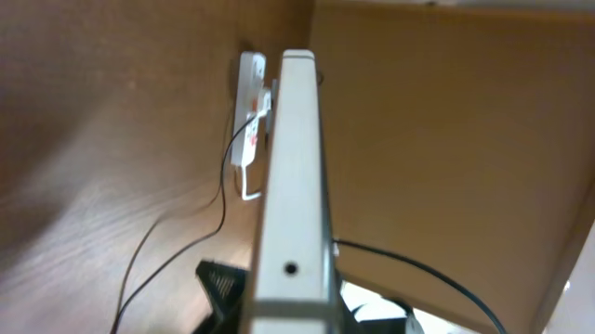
[INFO] camera range to point 460,180: 798 millimeters
[INFO] point 325,123 vs point 514,160 farther: point 325,123
[INFO] Euclidean distance point 398,79 to point 514,160: 356 millimeters
[INFO] true distance point 393,218 to point 77,190: 781 millimeters
[INFO] point 265,51 distance from lens: 612 millimeters
[INFO] point 77,190 depth from viewpoint: 288 millimeters
